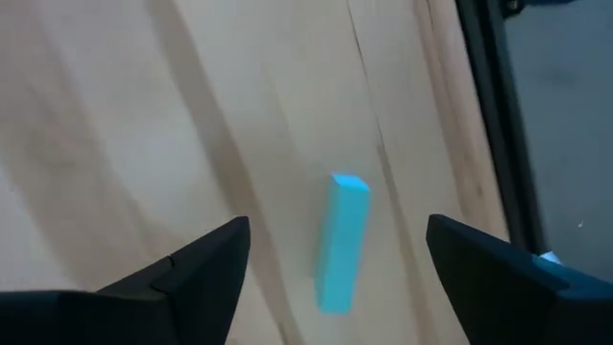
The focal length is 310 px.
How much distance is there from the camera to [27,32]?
149mm

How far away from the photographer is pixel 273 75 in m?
0.16

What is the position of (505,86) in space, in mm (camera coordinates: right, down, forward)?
(109, -47, 168)

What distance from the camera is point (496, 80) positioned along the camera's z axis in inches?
6.69

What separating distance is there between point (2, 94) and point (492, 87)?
252 mm

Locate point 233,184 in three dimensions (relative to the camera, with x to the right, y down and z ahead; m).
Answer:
(-0.039, 0.006, 0.169)

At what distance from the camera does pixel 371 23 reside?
16.1 cm

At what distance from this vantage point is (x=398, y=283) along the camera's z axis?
18.7 centimetres

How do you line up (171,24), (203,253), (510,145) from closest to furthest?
1. (203,253)
2. (171,24)
3. (510,145)

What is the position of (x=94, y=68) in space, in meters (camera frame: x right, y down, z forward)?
(-0.104, -0.051, 0.153)

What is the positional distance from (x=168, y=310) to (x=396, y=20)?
165 millimetres

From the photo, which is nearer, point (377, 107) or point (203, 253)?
point (203, 253)

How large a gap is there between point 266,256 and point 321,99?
9.2cm

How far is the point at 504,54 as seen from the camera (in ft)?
0.55

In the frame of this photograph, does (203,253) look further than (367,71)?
No

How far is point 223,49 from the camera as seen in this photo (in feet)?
0.52

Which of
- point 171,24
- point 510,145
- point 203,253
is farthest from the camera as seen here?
point 510,145

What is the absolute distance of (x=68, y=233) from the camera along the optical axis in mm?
165

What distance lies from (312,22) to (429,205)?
11.9cm

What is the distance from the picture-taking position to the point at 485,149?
0.582 feet

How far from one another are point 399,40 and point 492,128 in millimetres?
73

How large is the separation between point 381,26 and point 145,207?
0.16 metres

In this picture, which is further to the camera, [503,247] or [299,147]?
[299,147]
